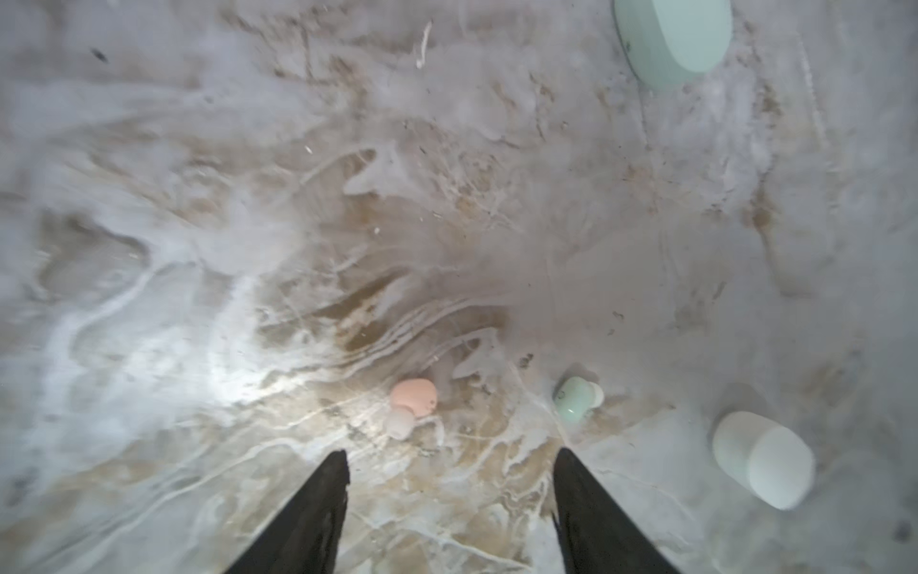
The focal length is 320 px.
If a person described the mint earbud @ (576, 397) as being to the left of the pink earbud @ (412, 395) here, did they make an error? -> yes
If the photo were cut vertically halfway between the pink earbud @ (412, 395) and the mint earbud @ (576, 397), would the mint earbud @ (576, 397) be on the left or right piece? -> right
